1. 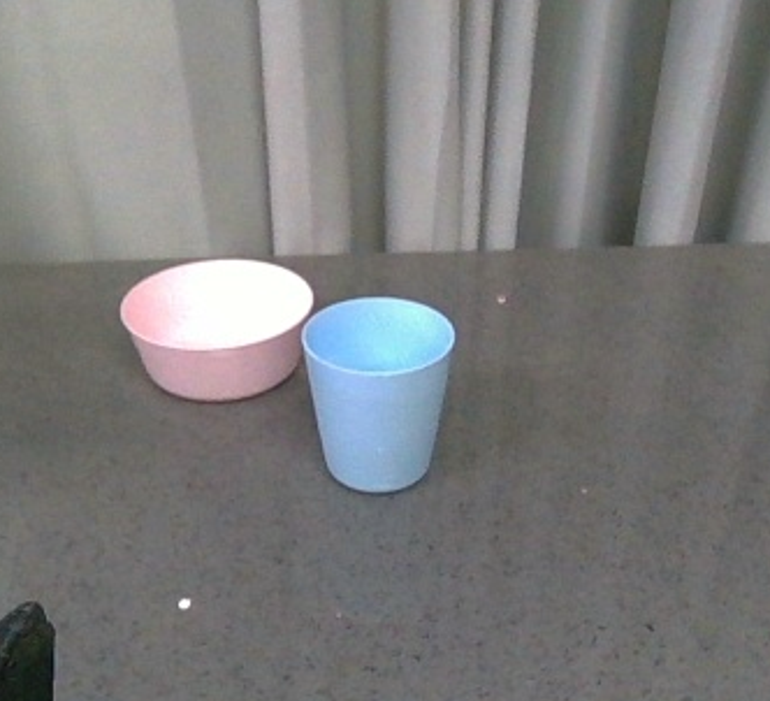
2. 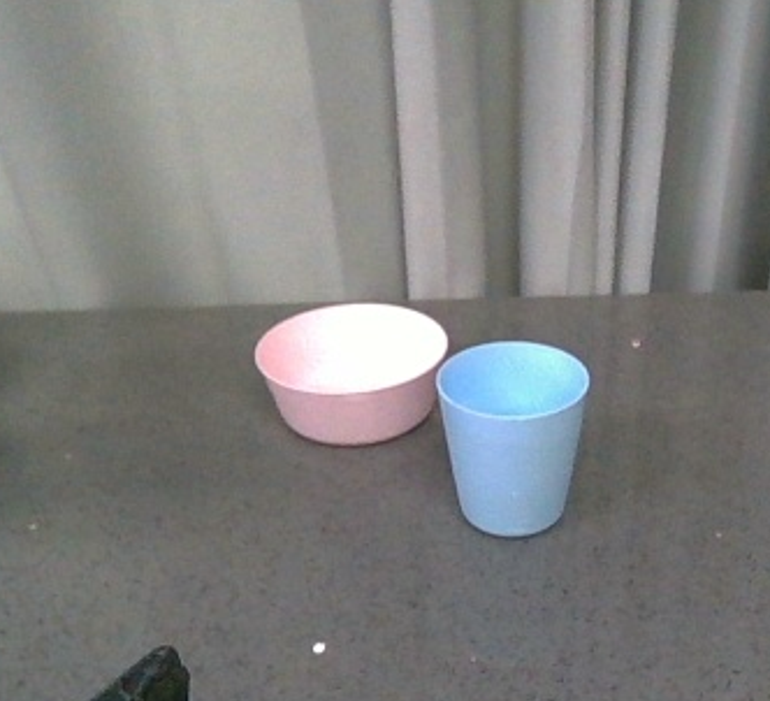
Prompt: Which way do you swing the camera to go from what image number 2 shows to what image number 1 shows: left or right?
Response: Right.

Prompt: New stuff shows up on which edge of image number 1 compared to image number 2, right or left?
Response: Right.

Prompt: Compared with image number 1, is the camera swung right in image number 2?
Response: No.

